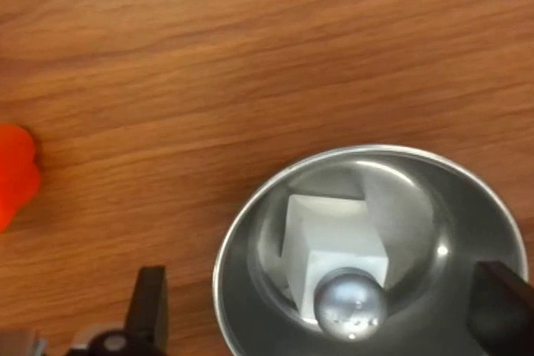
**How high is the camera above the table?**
It's 25.1 cm up.

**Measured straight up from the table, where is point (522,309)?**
Its height is 13.1 cm.

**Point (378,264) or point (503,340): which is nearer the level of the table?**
It's point (378,264).

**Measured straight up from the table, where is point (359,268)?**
Its height is 6.8 cm.

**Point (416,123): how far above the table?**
It's 0.0 cm up.

